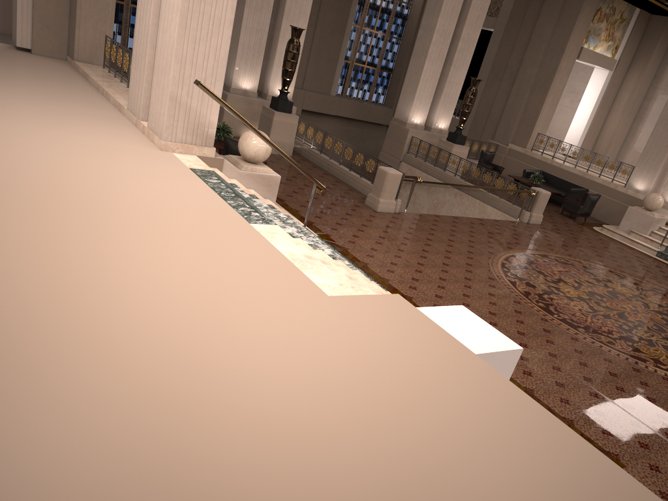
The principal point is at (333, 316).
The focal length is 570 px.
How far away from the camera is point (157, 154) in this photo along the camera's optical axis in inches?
286

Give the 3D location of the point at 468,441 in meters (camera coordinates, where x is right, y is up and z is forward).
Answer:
(0.79, -0.73, 3.37)

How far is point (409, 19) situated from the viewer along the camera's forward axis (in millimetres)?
23863

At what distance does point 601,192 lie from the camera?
56.7 ft

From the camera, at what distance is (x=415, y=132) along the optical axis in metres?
17.4

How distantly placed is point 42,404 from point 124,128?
6342 mm

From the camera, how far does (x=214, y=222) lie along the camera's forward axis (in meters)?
5.59

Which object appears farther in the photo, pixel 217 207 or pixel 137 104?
pixel 137 104

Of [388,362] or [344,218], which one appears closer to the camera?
[388,362]

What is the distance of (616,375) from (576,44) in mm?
15254

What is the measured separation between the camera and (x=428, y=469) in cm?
304

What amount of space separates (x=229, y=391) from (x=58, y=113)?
643 centimetres

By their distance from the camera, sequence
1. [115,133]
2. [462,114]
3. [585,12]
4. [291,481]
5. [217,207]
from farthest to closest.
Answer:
[585,12], [462,114], [115,133], [217,207], [291,481]

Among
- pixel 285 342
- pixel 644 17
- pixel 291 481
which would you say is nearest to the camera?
pixel 291 481

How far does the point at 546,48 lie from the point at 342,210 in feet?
40.9

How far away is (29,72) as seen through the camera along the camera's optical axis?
389 inches

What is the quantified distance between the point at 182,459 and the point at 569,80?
86.3 feet

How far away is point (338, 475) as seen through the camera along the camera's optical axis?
2.82 metres

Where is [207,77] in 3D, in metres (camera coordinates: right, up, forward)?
(-1.62, 3.05, 7.32)

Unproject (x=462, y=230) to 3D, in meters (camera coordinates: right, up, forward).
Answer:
(2.66, 1.77, 11.86)

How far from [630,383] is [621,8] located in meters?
18.1

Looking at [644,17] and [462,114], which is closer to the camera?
[462,114]

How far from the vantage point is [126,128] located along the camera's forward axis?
805cm
